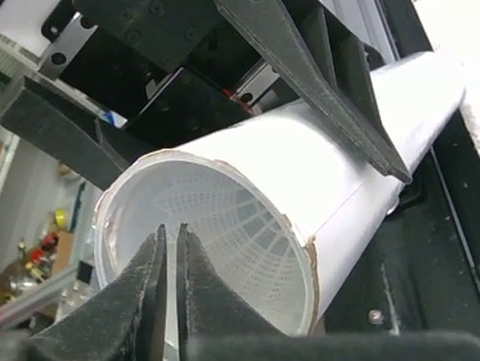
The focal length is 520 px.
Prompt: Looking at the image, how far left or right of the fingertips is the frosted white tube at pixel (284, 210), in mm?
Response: 28 mm right

